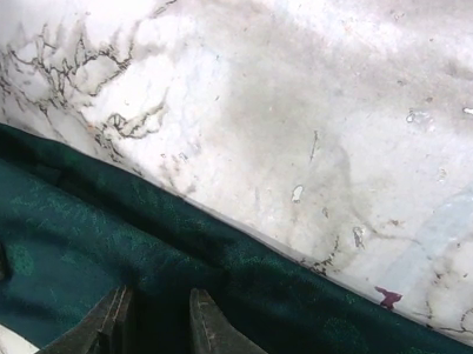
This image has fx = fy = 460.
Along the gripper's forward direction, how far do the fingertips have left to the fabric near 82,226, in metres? 0.019 m
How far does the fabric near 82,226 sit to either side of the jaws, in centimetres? left: 2.5 cm
